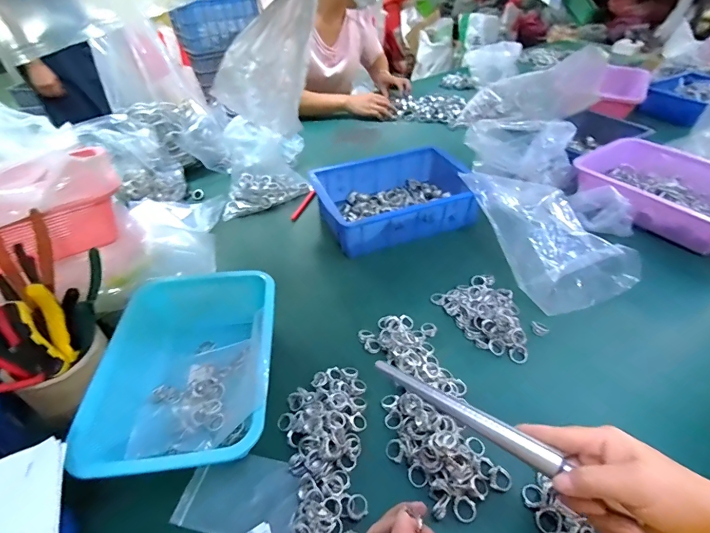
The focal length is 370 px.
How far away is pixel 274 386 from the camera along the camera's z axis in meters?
0.49

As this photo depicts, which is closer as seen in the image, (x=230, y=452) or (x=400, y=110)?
(x=230, y=452)

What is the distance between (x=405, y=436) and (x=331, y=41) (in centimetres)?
119.7

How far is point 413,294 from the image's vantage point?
0.61 metres

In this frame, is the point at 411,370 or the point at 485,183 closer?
the point at 411,370

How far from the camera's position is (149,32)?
0.76 m

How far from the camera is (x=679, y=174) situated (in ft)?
2.37

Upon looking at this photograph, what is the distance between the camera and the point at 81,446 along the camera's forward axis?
1.225 ft

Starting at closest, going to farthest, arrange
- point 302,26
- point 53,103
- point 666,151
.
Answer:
point 302,26 < point 666,151 < point 53,103

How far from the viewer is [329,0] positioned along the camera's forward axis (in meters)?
1.12

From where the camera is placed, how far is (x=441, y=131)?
1080 millimetres

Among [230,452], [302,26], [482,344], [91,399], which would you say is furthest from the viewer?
[482,344]

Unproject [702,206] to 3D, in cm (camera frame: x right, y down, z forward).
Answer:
(62.5, -10.8, 67.2)

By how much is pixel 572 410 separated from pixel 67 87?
2054 mm

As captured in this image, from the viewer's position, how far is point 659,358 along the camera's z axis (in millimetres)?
507

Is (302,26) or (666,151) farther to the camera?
(666,151)

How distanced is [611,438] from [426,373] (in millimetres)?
207

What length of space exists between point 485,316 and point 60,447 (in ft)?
1.65

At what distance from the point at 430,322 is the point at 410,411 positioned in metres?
0.15

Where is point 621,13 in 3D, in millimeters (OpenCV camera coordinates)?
(1483, -1406, 2084)

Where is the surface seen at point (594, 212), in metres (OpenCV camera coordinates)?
(0.460, -0.103, 0.716)

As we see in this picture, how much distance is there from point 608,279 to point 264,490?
0.58 m

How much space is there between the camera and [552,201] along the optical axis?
0.66m
